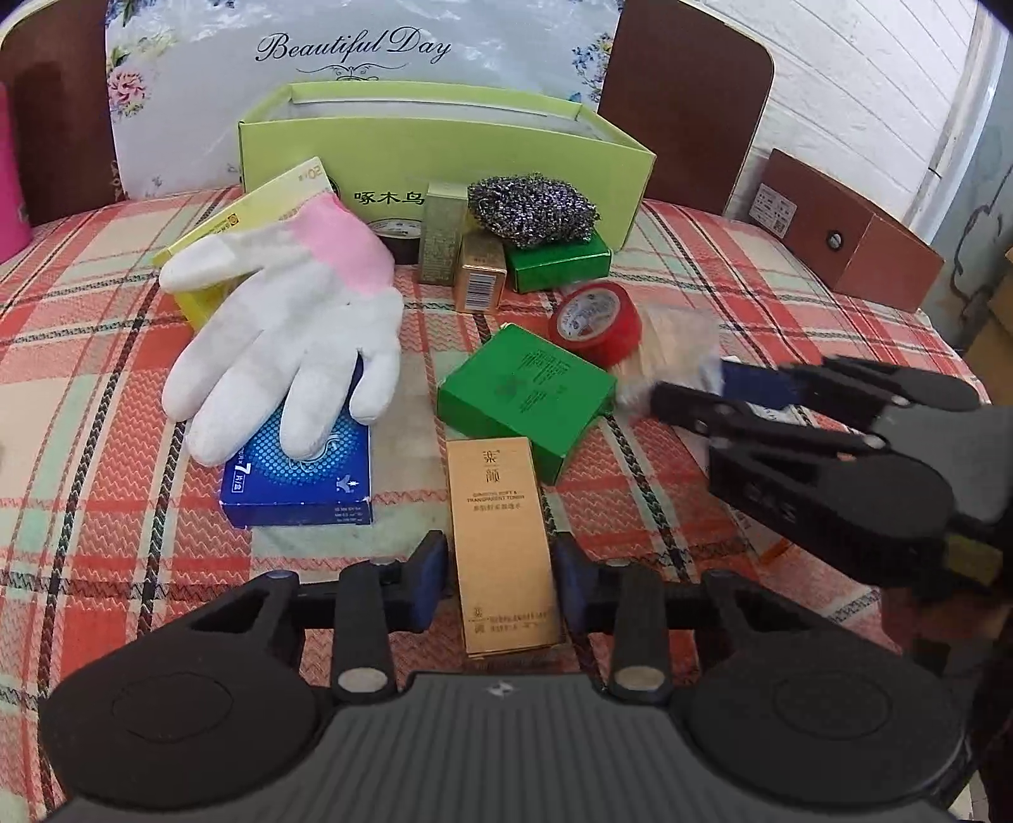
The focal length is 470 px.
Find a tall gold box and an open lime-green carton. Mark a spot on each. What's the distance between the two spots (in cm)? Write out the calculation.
Tall gold box: at (501, 539), depth ≈ 13.9 cm
Open lime-green carton: at (444, 151), depth ≈ 25.2 cm
Gap in the image plane ≈ 20.6 cm
Depth gap = 25.2 − 13.9 = 11.3 cm
Distance = √(gap in the image plane² + depth gap²) = √(20.6² + 11.3²) = 23.5 cm
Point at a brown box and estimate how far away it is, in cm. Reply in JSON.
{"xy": [849, 233], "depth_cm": 37.2}
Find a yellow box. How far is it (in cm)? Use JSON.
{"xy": [254, 208], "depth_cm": 19.5}
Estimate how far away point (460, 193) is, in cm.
22.9
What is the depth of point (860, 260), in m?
0.382
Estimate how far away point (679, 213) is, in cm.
43.2
